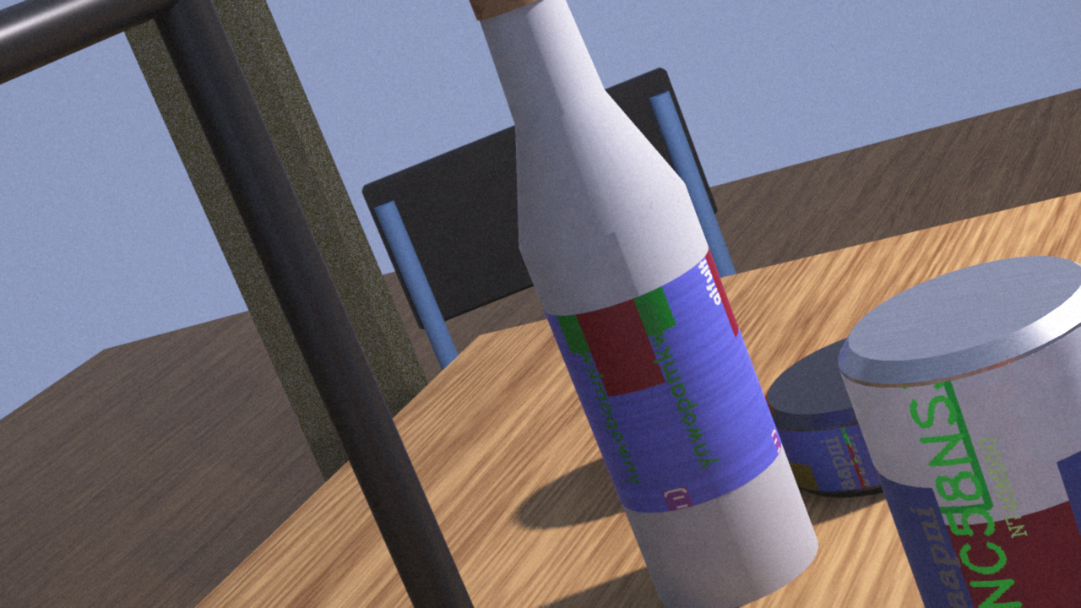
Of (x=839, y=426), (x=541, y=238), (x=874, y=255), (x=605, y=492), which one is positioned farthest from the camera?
(x=874, y=255)

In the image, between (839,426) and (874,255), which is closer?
(839,426)

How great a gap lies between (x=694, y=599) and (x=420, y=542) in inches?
4.92

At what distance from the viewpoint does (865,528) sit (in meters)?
0.617

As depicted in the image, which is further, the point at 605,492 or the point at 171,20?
the point at 605,492

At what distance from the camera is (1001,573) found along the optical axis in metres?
0.411

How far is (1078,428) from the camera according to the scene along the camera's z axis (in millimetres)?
400

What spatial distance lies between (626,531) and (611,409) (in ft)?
0.400

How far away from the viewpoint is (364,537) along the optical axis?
801 mm

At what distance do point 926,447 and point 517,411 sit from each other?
1.620 feet

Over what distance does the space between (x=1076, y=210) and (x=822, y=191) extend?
400.2 cm

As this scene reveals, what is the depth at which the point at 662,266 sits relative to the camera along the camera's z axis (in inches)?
22.38

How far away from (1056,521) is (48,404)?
19.449 feet

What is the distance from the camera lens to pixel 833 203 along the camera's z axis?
15.246 ft

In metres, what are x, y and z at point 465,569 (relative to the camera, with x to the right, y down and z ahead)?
(-0.031, 0.109, 0.719)

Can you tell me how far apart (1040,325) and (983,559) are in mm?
58

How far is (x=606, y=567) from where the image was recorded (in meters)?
0.668

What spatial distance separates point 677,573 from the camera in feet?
1.971

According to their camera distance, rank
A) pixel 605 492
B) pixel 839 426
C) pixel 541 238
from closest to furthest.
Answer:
pixel 541 238
pixel 839 426
pixel 605 492

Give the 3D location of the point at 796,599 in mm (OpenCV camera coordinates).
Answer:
(86, 99, 586)

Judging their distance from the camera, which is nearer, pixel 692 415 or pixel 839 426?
pixel 692 415

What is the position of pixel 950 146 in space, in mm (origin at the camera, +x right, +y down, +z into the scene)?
(1112, -427, 4749)

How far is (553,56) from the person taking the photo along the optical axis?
1.847 ft
